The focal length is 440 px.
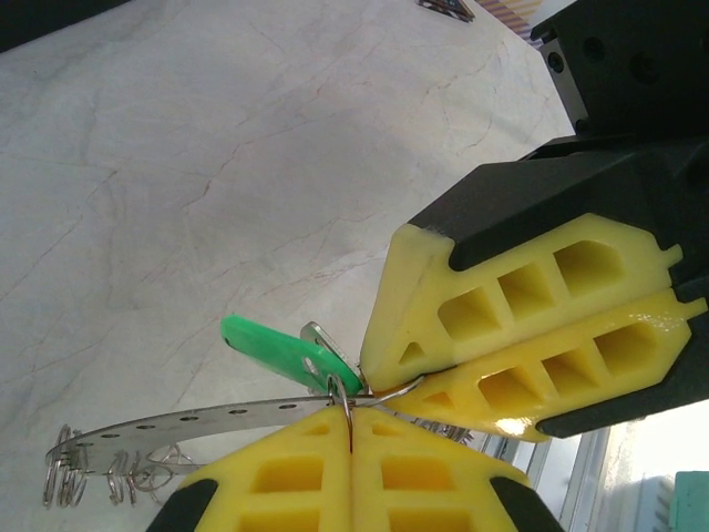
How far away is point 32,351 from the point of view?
0.673 feet

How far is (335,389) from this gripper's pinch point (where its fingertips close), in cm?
1.1

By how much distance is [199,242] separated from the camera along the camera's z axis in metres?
0.26

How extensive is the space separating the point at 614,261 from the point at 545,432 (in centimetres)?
3.9

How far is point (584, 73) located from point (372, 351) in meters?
0.08

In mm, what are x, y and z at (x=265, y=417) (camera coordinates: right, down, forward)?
(-21, 39, 112)

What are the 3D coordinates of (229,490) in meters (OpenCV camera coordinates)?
(-0.017, 0.032, 0.062)

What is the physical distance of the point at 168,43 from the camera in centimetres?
32.4

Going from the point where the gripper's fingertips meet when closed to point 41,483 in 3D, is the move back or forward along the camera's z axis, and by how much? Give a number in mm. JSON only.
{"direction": "forward", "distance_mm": 92}

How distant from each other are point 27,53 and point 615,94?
0.34m

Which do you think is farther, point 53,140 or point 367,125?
point 367,125

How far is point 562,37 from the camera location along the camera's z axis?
10.1 centimetres

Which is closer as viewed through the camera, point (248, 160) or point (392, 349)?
point (392, 349)

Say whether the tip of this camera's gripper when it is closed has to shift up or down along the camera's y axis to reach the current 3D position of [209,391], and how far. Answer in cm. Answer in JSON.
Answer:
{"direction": "down", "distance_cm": 2.9}

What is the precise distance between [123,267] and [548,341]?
8.82 inches

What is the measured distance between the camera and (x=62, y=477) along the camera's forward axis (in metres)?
0.17

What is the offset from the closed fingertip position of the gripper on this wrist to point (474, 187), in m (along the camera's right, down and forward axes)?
(0.029, -0.054, 0.010)

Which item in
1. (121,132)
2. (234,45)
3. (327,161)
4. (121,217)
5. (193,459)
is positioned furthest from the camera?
(234,45)

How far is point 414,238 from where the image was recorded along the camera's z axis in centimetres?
9.2

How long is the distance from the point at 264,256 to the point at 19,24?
210mm

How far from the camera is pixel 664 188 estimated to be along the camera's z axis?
72 millimetres

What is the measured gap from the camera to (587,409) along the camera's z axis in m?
0.09

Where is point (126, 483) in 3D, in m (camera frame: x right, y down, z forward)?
(-0.096, 0.094, 0.186)

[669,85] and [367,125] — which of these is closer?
[669,85]

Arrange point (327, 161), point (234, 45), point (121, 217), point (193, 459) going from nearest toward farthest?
point (193, 459) → point (121, 217) → point (327, 161) → point (234, 45)

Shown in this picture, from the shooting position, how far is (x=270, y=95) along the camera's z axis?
1.103 feet

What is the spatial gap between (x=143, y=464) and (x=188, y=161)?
0.18 metres
